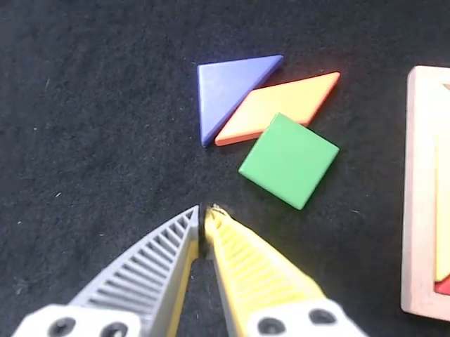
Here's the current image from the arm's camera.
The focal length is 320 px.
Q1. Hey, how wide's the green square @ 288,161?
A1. 3.5 cm

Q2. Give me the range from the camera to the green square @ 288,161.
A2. 15.1 cm

